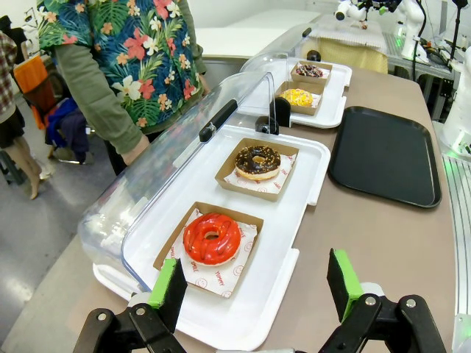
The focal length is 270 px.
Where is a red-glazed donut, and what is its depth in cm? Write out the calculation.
Location: (211, 237)
Edges: (183, 239), (240, 239)
Apparent size = 240 - 183 = 57 px
True size ~ 9.3 cm
Distance from the camera = focal length * true size / apparent size = 270 * 9.3 / 57 = 44.1 cm
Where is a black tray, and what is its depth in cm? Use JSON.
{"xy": [383, 157], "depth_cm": 56.1}
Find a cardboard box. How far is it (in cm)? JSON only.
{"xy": [228, 167], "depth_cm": 54.6}
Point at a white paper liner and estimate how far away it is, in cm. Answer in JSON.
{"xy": [219, 279], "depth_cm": 39.2}
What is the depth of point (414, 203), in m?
0.46
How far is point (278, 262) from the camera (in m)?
0.41
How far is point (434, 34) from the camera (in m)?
1.69
